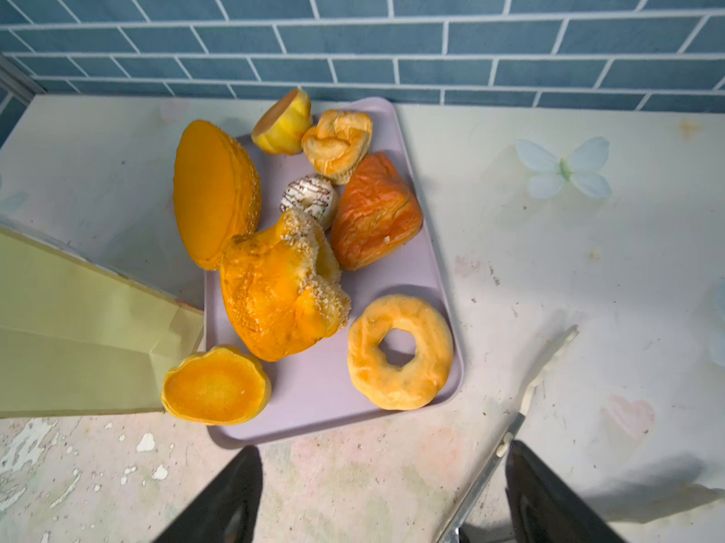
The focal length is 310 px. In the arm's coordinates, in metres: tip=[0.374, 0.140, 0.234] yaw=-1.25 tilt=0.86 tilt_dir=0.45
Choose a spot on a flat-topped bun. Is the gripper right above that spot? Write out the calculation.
Flat-topped bun: pixel (215, 385)
Spot straight below the gripper: (409, 430)
Offset right in the picture ≈ -0.178 m
Offset up in the picture ≈ 0.039 m
Picture right, in the arm's axes = (cos(yaw), sin(yaw)) = (cos(-1.25), sin(-1.25)) = (0.315, -0.949)
Picture up, in the arm's axes = (-sin(yaw), cos(yaw)) = (0.949, 0.315)
Move = offset right × picture right + offset up × picture up = -0.178 × (0.315, -0.949) + 0.039 × (0.949, 0.315) = (-0.019, 0.181) m
New position = tip + move = (0.374, 0.140) + (-0.019, 0.181) = (0.355, 0.321) m
Distance to move = √((-0.019)² + 0.181²) = 0.182 m
Lined up (within 0.02 m)? 0.182 ≥ 0.02, so no
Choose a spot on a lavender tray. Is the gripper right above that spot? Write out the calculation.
Lavender tray: pixel (312, 390)
Spot straight below the gripper: (409, 430)
Offset right in the picture ≈ -0.099 m
Offset up in the picture ≈ 0.036 m
Picture right, in the arm's axes = (cos(yaw), sin(yaw)) = (cos(-1.25), sin(-1.25)) = (0.315, -0.949)
Picture up, in the arm's axes = (-sin(yaw), cos(yaw)) = (0.949, 0.315)
Move = offset right × picture right + offset up × picture up = -0.099 × (0.315, -0.949) + 0.036 × (0.949, 0.315) = (0.003, 0.105) m
New position = tip + move = (0.374, 0.140) + (0.003, 0.105) = (0.377, 0.245) m
Distance to move = √(0.003² + 0.105²) = 0.105 m
Lined up (within 0.02 m)? 0.105 ≥ 0.02, so no
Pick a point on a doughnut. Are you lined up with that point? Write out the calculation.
Doughnut: pixel (399, 352)
Spot straight below the gripper: (409, 430)
Offset right in the picture ≈ -0.006 m
Offset up in the picture ≈ 0.070 m
Picture right, in the arm's axes = (cos(yaw), sin(yaw)) = (cos(-1.25), sin(-1.25)) = (0.315, -0.949)
Picture up, in the arm's axes = (-sin(yaw), cos(yaw)) = (0.949, 0.315)
Move = offset right × picture right + offset up × picture up = -0.006 × (0.315, -0.949) + 0.070 × (0.949, 0.315) = (0.065, 0.028) m
New position = tip + move = (0.374, 0.140) + (0.065, 0.028) = (0.439, 0.168) m
Distance to move = √(0.065² + 0.028²) = 0.071 m
Lined up (within 0.02 m)? 0.071 ≥ 0.02, so no
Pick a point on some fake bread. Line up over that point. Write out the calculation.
Fake bread: pixel (274, 301)
Spot straight below the gripper: (409, 430)
Offset right in the picture ≈ -0.100 m
Offset up in the picture ≈ 0.093 m
Picture right, in the arm's axes = (cos(yaw), sin(yaw)) = (cos(-1.25), sin(-1.25)) = (0.315, -0.949)
Picture up, in the arm's axes = (-sin(yaw), cos(yaw)) = (0.949, 0.315)
Move = offset right × picture right + offset up × picture up = -0.100 × (0.315, -0.949) + 0.093 × (0.949, 0.315) = (0.057, 0.124) m
New position = tip + move = (0.374, 0.140) + (0.057, 0.124) = (0.431, 0.264) m
Distance to move = √(0.057² + 0.124²) = 0.136 m
Lined up already (within 0.02 m)? 0.136 ≥ 0.02, so no
